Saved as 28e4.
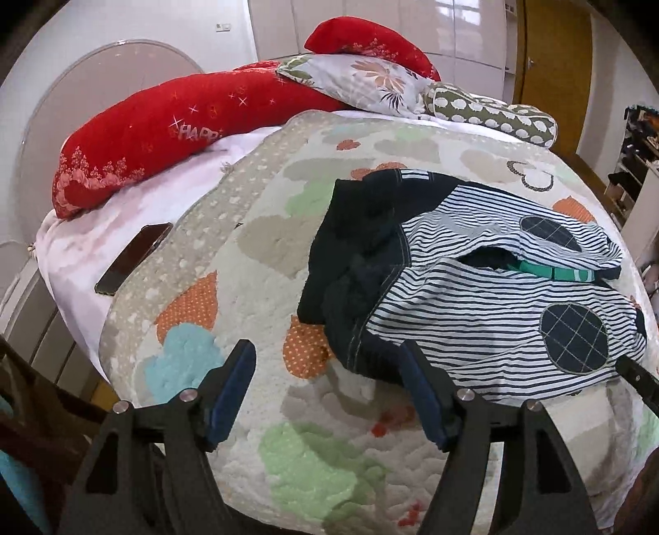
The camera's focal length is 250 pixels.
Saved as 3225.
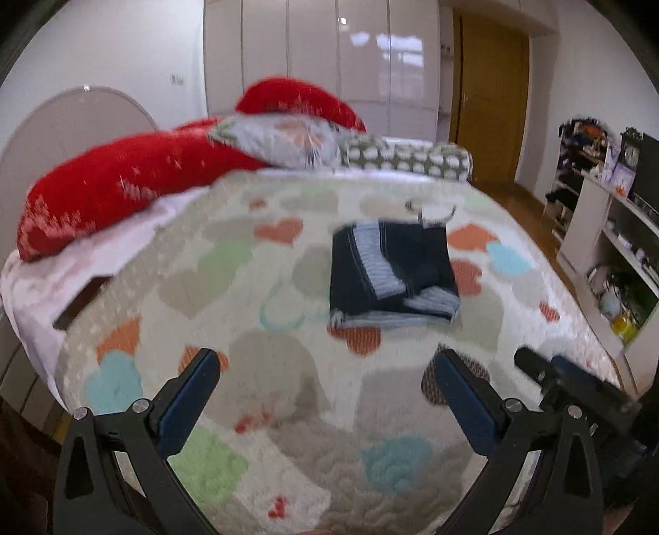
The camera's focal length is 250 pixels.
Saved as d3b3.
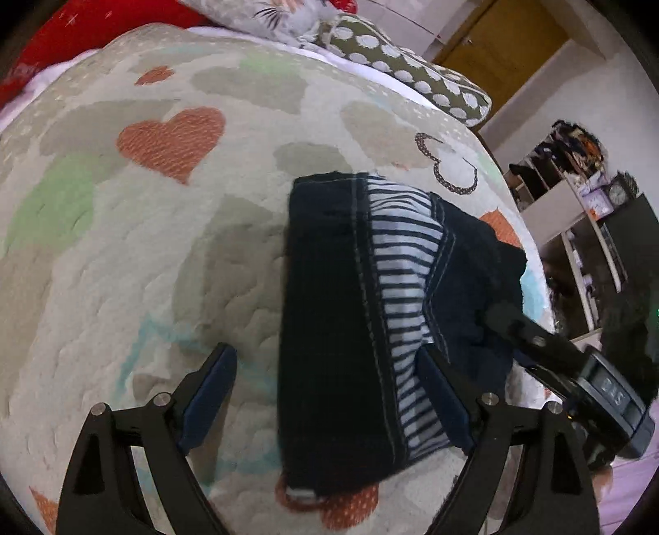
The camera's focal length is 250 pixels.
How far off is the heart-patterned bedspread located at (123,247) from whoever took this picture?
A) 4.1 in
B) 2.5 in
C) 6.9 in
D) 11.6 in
A) 4.1 in
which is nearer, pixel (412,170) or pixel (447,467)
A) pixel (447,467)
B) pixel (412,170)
A) pixel (447,467)
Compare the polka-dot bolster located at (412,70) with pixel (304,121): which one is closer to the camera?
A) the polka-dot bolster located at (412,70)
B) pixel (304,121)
B) pixel (304,121)
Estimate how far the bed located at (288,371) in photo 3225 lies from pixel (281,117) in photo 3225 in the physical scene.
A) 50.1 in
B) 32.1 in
B) 32.1 in
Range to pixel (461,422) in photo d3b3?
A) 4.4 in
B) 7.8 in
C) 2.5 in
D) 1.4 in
C) 2.5 in
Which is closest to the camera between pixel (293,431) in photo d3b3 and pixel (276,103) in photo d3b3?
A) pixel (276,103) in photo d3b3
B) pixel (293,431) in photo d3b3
B) pixel (293,431) in photo d3b3
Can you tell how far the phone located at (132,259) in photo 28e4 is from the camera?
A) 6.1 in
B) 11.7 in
B) 11.7 in
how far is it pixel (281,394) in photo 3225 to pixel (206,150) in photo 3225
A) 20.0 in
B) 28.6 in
B) 28.6 in
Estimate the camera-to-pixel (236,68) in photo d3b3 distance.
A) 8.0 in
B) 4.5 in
A) 8.0 in
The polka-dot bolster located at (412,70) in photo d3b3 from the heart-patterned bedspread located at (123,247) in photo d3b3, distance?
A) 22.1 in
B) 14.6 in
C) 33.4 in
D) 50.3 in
A) 22.1 in
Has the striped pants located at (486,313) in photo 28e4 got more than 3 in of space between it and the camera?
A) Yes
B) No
A) Yes
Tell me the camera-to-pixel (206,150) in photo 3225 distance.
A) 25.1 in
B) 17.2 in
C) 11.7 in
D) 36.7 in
A) 25.1 in
